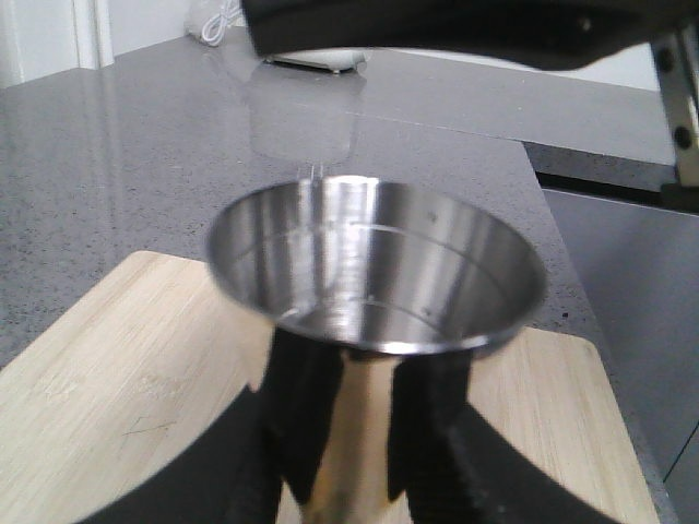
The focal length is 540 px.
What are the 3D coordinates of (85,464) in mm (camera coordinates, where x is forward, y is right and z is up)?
(202, -98, -83)

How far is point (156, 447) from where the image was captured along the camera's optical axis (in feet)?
0.70

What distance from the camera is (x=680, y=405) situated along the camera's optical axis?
2.912 ft

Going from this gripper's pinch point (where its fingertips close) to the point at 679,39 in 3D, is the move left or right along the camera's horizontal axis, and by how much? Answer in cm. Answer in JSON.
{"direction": "right", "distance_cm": 6.0}

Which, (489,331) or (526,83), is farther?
(526,83)

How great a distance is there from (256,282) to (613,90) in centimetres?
125.7

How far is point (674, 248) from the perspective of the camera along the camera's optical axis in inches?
30.22

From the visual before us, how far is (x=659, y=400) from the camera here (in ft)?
2.92

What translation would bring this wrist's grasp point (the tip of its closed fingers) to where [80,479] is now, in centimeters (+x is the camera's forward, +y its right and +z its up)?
(7.9, -9.7, -5.3)

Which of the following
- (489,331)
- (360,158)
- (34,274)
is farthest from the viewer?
(360,158)

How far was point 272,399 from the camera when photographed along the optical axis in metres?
0.07

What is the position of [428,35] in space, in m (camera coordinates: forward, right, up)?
(0.104, 0.015, 0.039)

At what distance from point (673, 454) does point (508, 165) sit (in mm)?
673

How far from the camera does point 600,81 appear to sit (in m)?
1.22

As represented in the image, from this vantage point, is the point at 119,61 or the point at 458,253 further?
the point at 119,61

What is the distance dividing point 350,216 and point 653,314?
33.95 inches

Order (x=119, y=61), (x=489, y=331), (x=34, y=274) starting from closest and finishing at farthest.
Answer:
1. (x=489, y=331)
2. (x=34, y=274)
3. (x=119, y=61)

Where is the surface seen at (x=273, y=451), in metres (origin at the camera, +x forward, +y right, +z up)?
(0.084, -0.012, -0.033)

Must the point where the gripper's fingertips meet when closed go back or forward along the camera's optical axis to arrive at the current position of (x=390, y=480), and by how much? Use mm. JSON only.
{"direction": "back", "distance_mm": 34}

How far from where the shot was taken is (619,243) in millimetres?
777

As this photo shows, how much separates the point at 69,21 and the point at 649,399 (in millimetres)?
1044

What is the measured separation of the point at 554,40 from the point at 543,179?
69.4 cm

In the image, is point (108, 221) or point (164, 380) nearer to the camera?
point (164, 380)

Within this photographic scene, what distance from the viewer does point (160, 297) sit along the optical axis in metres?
0.29

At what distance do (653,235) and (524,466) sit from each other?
2.619ft

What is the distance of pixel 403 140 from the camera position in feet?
2.18

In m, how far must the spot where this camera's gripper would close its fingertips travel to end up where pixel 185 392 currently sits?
0.14
